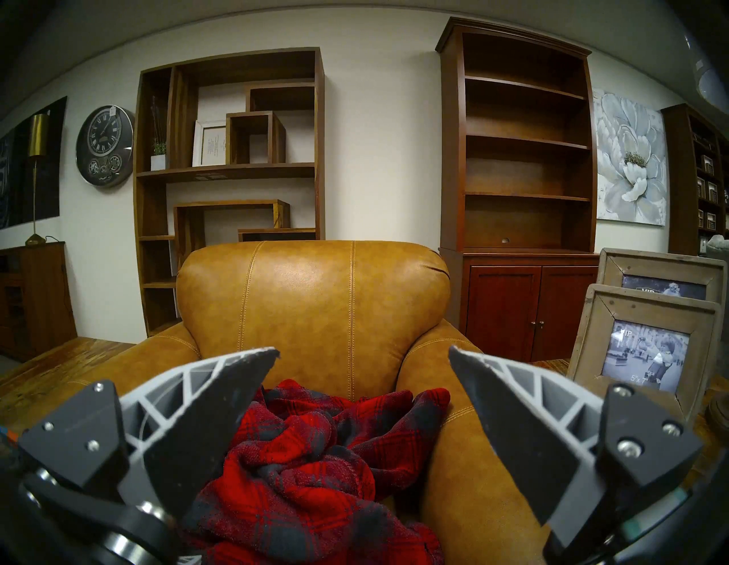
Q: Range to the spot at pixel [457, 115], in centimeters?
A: 139.6 centimeters.
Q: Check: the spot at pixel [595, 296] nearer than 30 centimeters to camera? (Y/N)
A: N.
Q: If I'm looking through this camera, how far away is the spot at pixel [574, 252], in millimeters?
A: 1454 millimeters.
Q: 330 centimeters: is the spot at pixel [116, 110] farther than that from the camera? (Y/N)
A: N.
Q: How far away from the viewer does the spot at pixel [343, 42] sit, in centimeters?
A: 157.2 centimeters.
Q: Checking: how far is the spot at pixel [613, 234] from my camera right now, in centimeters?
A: 180.8 centimeters.
